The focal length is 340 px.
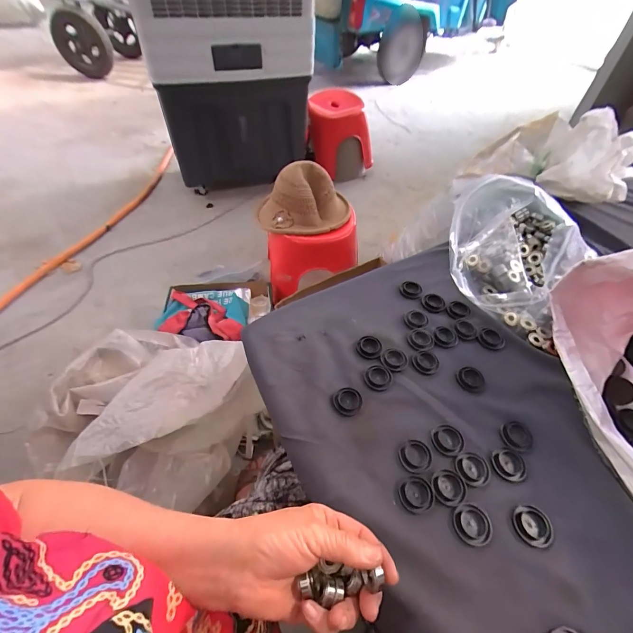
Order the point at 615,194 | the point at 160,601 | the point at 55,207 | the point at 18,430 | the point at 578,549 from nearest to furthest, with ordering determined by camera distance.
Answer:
the point at 160,601 < the point at 578,549 < the point at 615,194 < the point at 18,430 < the point at 55,207

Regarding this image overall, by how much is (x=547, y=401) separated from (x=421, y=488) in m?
0.19

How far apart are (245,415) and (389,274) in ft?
1.15

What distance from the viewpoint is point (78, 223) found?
137.7 cm

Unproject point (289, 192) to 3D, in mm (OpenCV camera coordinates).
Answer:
(-74, -341, 938)

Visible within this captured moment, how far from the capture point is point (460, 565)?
0.997 feet

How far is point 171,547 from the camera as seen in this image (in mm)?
260

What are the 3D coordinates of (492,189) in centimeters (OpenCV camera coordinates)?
(24.3, -17.5, 47.1)

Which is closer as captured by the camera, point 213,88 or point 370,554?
point 370,554

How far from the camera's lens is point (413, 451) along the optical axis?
1.172ft

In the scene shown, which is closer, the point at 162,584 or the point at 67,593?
the point at 67,593

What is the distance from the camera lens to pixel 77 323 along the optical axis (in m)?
1.06

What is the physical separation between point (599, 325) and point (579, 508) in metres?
0.21

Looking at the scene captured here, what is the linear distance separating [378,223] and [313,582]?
1.43m

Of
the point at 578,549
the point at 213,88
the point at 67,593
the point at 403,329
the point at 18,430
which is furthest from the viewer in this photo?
the point at 213,88

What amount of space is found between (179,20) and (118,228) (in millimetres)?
771

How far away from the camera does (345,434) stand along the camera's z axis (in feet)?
1.21

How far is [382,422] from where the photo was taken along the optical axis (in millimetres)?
378

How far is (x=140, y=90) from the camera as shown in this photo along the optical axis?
7.184 feet

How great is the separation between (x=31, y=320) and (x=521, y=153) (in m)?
1.38

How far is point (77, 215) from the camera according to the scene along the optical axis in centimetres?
141.8

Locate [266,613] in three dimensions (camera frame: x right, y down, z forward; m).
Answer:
(-0.036, 0.213, 0.245)
